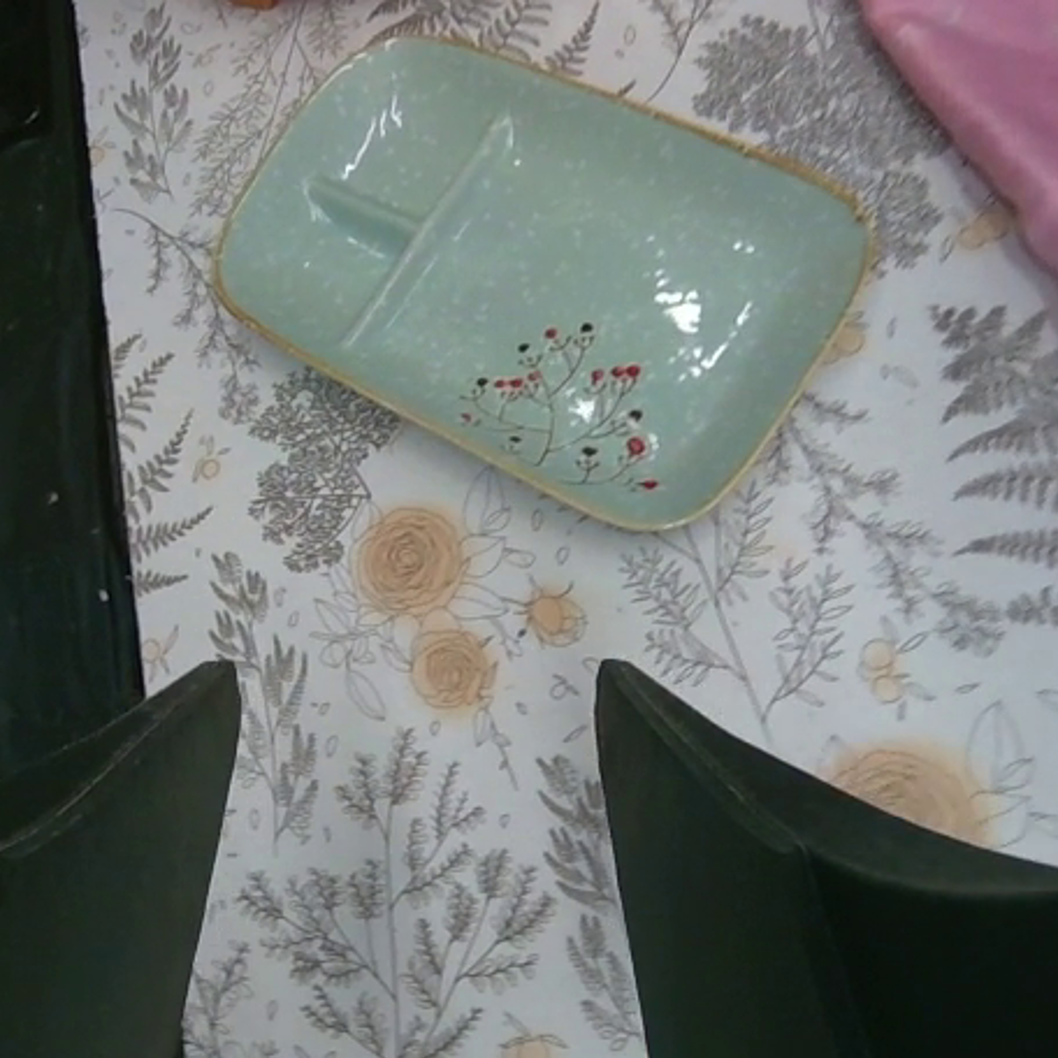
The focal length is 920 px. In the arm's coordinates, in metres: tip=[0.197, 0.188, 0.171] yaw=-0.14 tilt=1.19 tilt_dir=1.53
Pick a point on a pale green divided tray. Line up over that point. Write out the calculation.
Pale green divided tray: pixel (595, 291)
Spot straight below the gripper: (530, 768)
Gap right in the image ≈ 0.029 m
Gap up in the image ≈ 0.166 m
Image right, in the arm's axes = (cos(yaw), sin(yaw)) = (cos(-0.14), sin(-0.14)) = (0.990, -0.140)
Image up, in the arm's axes = (-sin(yaw), cos(yaw)) = (0.140, 0.990)
Move = gap right × image right + gap up × image up = 0.029 × (0.990, -0.140) + 0.166 × (0.140, 0.990) = (0.052, 0.160) m
New position = tip + move = (0.197, 0.188) + (0.052, 0.160) = (0.249, 0.348) m
Length of the move = √(0.052² + 0.160²) = 0.168 m
Already lined up (within 0.02 m)? 0.168 ≥ 0.02, so no
